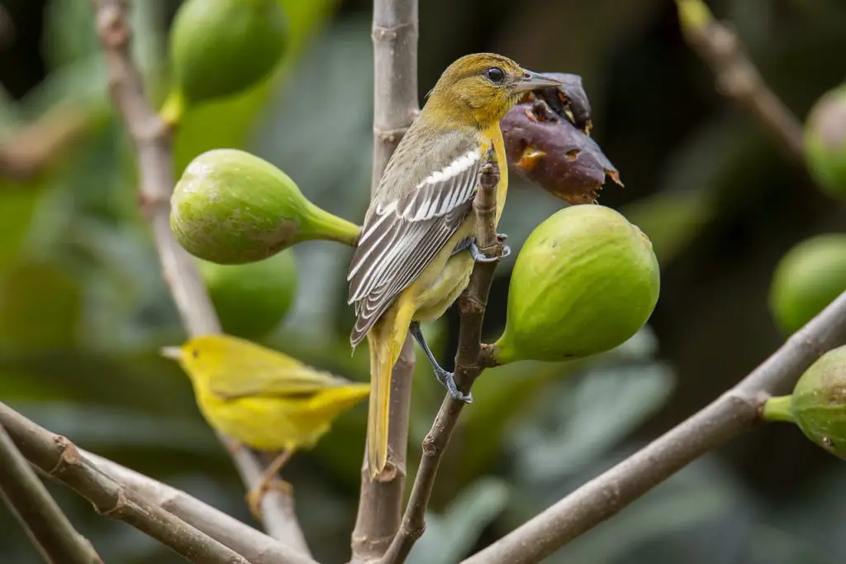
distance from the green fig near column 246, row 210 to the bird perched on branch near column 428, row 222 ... 7.1 centimeters
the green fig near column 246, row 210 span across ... 4.0 centimeters
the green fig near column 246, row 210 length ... 7.0 centimeters
